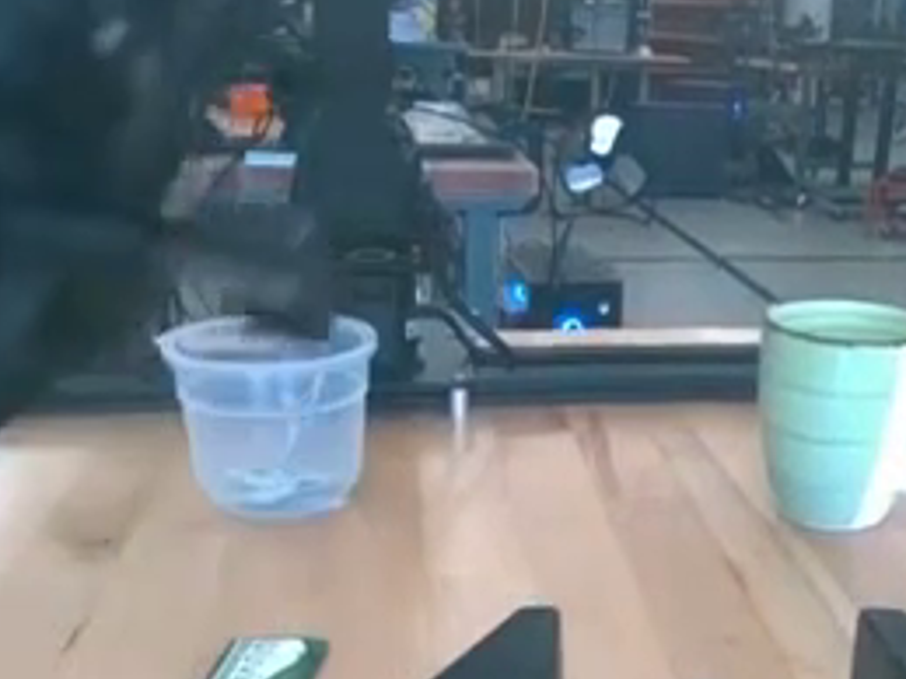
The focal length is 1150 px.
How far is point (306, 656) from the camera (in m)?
0.460
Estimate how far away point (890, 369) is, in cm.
54.4
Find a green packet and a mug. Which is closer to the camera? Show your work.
Green packet: pixel (271, 666), depth ≈ 45.0 cm
Mug: pixel (855, 379), depth ≈ 54.8 cm
Depths: 45.0 < 54.8
Closer to the camera: green packet
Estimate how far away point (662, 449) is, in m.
0.698
